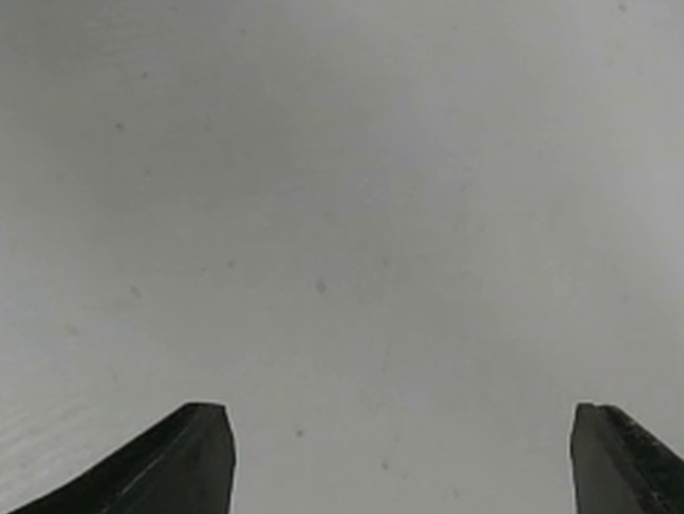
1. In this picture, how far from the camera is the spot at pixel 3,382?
10.8 inches
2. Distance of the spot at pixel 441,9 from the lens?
17.0 inches
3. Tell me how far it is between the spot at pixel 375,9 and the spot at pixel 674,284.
7.9 inches
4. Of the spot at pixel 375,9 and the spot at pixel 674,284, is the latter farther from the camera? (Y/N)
Y
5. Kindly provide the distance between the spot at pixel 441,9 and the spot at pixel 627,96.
4.9 inches
